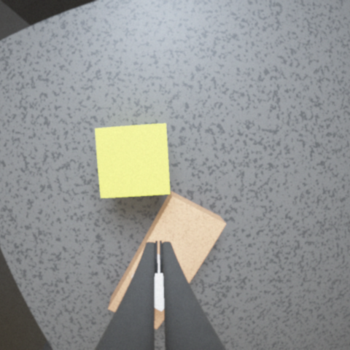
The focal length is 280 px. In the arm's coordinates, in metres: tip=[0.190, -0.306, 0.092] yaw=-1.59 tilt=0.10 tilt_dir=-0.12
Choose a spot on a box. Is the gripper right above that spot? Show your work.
Box: at (185, 237)
Where the gripper would land: (156, 195)
Gap right in the picture ≈ 0.027 m
Gap up in the picture ≈ -0.035 m
Picture right, in the arm's axes = (cos(yaw), sin(yaw)) = (cos(-1.59), sin(-1.59)) = (-0.019, -1.000)
Picture up, in the arm's axes = (-sin(yaw), cos(yaw)) = (1.000, -0.019)
Move = gap right × picture right + gap up × picture up = 0.027 × (-0.019, -1.000) + (-0.035) × (1.000, -0.019) = (-0.036, -0.026) m
Target = tip + move = (0.190, -0.306) + (-0.036, -0.026) = (0.154, -0.332) m
Length of the move = √((-0.036)² + (-0.026)²) = 0.044 m
Lined up (within 0.02 m)? 0.044 ≥ 0.02, so no
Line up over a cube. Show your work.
Cube: at (133, 161)
Where the gripper would land: (156, 195)
Gap right in the picture ≈ -0.019 m
Gap up in the picture ≈ 0.041 m
Picture right, in the arm's axes = (cos(yaw), sin(yaw)) = (cos(-1.59), sin(-1.59)) = (-0.019, -1.000)
Picture up, in the arm's axes = (-sin(yaw), cos(yaw)) = (1.000, -0.019)
Move = gap right × picture right + gap up × picture up = -0.019 × (-0.019, -1.000) + 0.041 × (1.000, -0.019) = (0.041, 0.018) m
Target = tip + move = (0.190, -0.306) + (0.041, 0.018) = (0.231, -0.288) m
Length of the move = √(0.041² + 0.018²) = 0.045 m
Lined up to begin with (within 0.02 m)? 0.045 ≥ 0.02, so no
